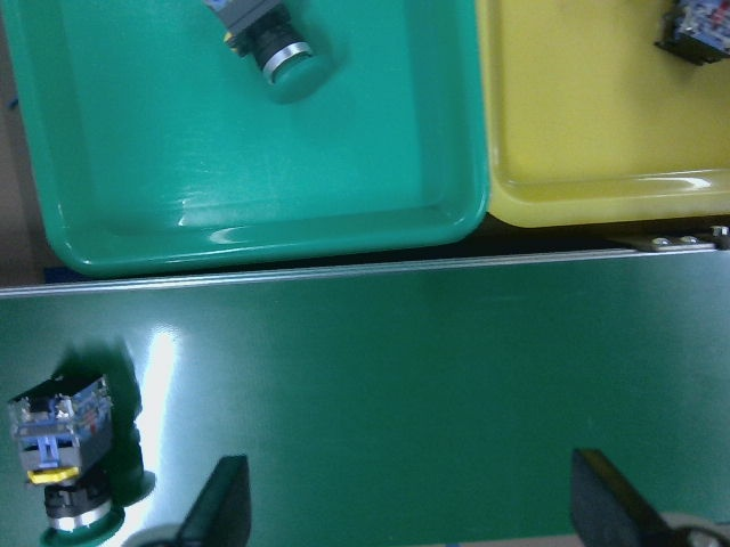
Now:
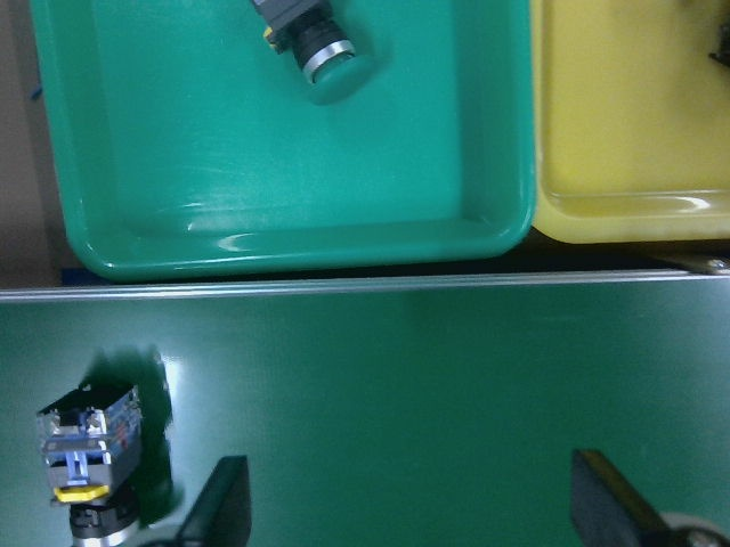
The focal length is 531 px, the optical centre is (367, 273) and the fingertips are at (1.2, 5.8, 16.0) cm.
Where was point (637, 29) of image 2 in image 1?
[583, 22]
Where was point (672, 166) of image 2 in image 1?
[623, 152]
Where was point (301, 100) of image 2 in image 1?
[264, 101]
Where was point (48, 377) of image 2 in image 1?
[21, 369]
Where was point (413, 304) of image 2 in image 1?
[382, 289]
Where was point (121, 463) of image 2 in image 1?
[90, 446]
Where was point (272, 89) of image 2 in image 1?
[236, 90]
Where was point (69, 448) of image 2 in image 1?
[39, 433]
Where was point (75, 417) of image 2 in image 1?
[45, 404]
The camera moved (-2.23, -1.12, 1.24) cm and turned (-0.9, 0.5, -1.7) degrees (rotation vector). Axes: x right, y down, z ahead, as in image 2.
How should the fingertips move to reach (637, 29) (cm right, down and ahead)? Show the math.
Match in image 1: (583, 22)
Lens distortion: small
Without the rotation = (583, 22) rotated by (0.9, -0.5, 1.7) degrees = (587, 19)
Shift in x = 587 - 637 = -50 px
Pixels from centre = 587 - 367 = 220 px
Depth = (focal length × move right - pixels from centre × move ahead) / shift = (531 × (-2.23) - 220 × 1.24) / (-50) = (-1184.13 - 272.8) / (-50) = -1456.93 / (-50) = 29.1 cm
Right of the camera ≈ 14.9 cm
Down from the camera ≈ -13.5 cm
From the fingertips = (right, down, depth) - fingertips = (14.9, -13.5, 29.1) - (1.2, 5.8, 16.0) = (13.7, -19.3, 13.1) cm
Between the fingers? no
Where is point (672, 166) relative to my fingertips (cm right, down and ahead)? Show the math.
Match in image 1: (623, 152)
Lens distortion: small
Without the rotation = (623, 152) rotated by (0.9, -0.5, 1.7) degrees = (622, 151)
Shift in x = 622 - 672 = -50 px
Pixels from centre = 622 - 367 = 255 px
Depth = (focal length × move right - pixels from centre × move ahead) / shift = (531 × (-2.23) - 255 × 1.24) / (-50) = (-1184.13 - 316.2) / (-50) = -1500.33 / (-50) = 30.0 cm
Right of the camera = (x - centre x) × depth / focal length = (672 - 367) × 30.0 / 531 = 17.2 cm
Down from the camera = (y - centre y) × depth / focal length = (166 - 273) × 30.0 / 531 = -6.0 cm
From the fingertips = (right, down, depth) - fingertips = (17.2, -6.0, 30.0) - (1.2, 5.8, 16.0) = (16.0, -11.8, 14.0) cm
Between the fingers? no
